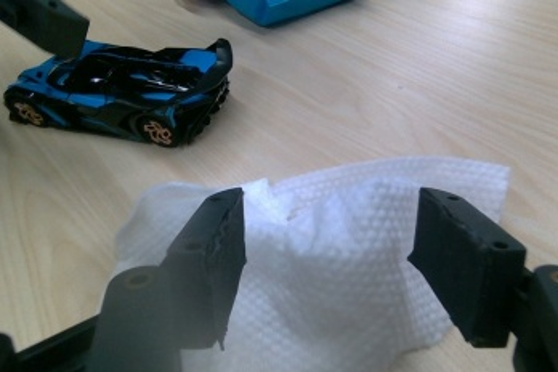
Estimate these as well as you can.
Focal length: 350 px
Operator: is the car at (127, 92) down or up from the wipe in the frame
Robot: Up.
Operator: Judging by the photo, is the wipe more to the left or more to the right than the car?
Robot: Right.
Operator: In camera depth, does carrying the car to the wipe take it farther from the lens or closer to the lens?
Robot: Closer.
